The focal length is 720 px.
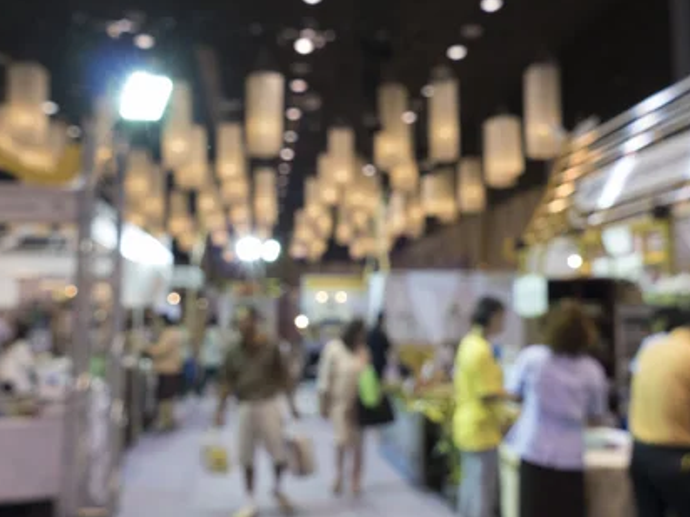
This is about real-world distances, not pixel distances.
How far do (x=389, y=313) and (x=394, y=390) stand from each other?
1527 mm

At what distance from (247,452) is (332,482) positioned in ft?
4.71

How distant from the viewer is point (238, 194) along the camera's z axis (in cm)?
932

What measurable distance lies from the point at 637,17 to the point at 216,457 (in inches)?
217

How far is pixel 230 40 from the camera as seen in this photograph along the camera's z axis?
26.6 feet

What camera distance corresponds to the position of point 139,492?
5.73 m

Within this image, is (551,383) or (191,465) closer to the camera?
(551,383)

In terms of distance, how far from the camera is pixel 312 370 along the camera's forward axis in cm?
1309

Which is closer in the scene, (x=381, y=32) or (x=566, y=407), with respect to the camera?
(x=566, y=407)

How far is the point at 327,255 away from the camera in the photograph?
2689 centimetres

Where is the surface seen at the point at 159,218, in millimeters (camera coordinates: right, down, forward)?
(-2796, -606, 10915)

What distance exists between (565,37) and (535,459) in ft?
19.4

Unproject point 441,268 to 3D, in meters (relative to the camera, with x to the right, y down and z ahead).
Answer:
(2.15, 0.23, 16.01)

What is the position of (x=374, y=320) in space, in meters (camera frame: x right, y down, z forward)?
(0.34, 0.72, 8.39)

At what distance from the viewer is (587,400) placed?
3243mm

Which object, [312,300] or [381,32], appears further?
[312,300]

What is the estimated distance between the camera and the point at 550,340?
10.8ft

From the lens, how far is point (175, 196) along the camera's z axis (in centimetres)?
1351

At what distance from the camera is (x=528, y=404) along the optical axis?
336 cm

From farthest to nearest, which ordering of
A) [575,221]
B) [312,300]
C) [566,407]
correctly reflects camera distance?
[312,300] → [575,221] → [566,407]

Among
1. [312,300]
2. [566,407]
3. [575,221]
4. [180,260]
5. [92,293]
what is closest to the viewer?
[566,407]

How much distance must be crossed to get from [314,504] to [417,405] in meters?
1.32

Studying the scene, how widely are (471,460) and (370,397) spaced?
1786 mm
